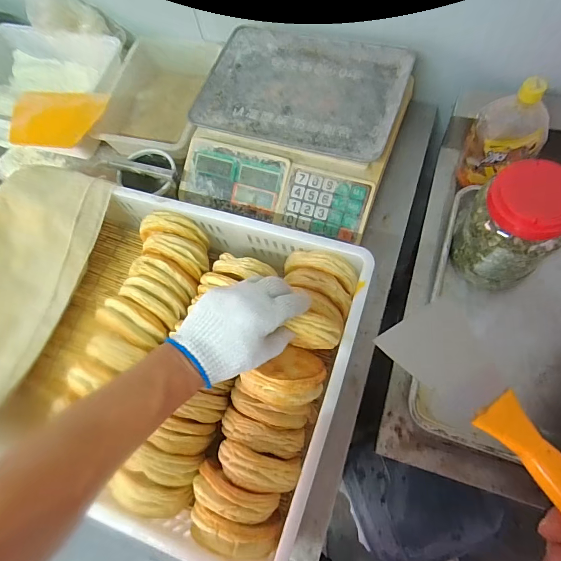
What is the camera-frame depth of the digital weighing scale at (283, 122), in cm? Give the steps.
Edges: (194, 100), (392, 152)
True size across the line of sight ≈ 36.0 cm
Size in pixels = √((392 − 194)² + (152 − 100)²) = 205 px
Focal length ≈ 390 px
Depth = focal length × true size ÷ size in pixels = 390 × 36.0 ÷ 205 = 68.5 cm
